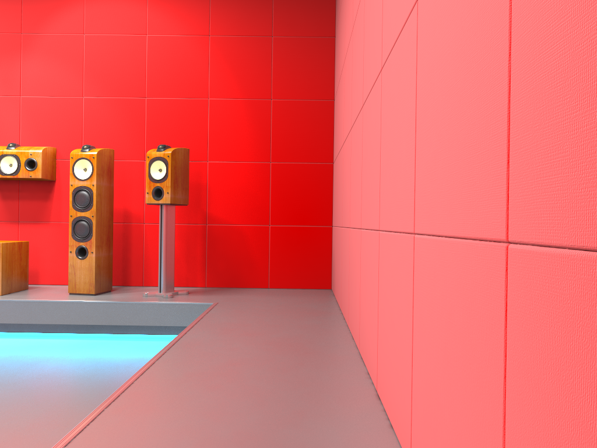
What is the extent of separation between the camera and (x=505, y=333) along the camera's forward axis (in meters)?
0.60

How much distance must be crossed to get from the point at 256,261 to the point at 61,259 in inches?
61.0

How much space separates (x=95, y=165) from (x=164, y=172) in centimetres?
48

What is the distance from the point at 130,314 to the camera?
332 centimetres

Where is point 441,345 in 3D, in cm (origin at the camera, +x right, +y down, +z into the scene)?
(24, 21, 88)

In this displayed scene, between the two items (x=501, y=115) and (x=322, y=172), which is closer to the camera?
(x=501, y=115)

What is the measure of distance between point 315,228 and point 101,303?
167cm

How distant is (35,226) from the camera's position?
4.12 meters

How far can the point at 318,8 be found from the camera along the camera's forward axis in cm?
410

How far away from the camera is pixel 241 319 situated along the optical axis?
276 cm

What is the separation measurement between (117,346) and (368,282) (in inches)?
78.3

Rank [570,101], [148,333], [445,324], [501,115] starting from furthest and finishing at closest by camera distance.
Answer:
[148,333] > [445,324] > [501,115] > [570,101]

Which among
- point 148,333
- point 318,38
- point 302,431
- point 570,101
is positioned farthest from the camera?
point 318,38

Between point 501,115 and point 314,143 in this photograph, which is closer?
point 501,115

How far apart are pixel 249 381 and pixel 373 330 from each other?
0.44m

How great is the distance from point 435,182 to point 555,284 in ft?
1.51

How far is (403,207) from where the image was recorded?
1.22 metres

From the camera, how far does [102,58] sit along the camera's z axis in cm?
411

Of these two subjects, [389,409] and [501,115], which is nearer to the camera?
[501,115]

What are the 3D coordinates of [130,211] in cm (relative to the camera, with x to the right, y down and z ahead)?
(-134, -10, 411)

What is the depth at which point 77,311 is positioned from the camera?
332 cm

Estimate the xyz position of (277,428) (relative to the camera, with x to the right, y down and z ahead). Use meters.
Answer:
(-0.05, 0.52, 1.31)

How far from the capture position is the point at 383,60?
1557 millimetres
